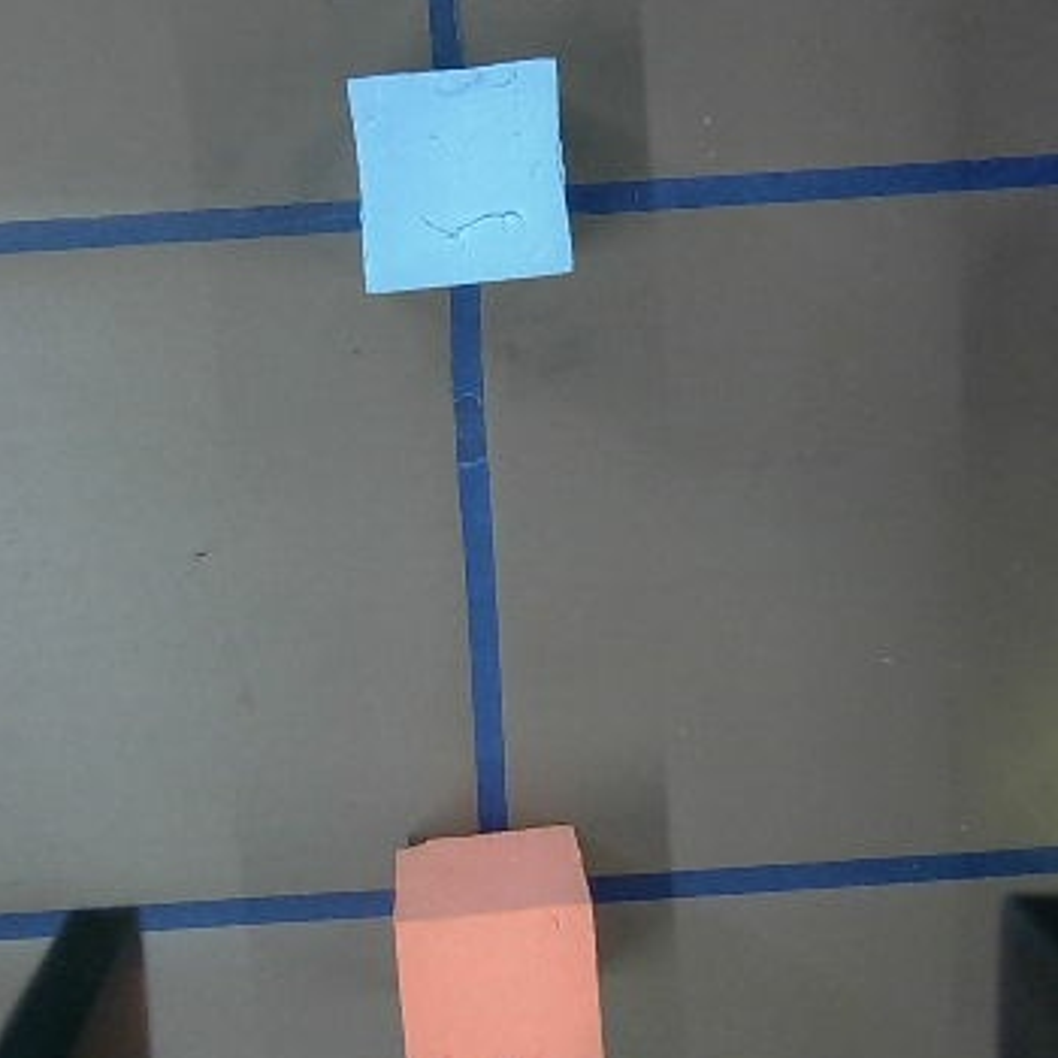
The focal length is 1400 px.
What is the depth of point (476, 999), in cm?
43.3
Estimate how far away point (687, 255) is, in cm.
45.9
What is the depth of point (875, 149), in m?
0.454
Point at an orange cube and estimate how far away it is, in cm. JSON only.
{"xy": [491, 908], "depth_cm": 43.4}
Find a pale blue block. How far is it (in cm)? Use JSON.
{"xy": [464, 197], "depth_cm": 39.8}
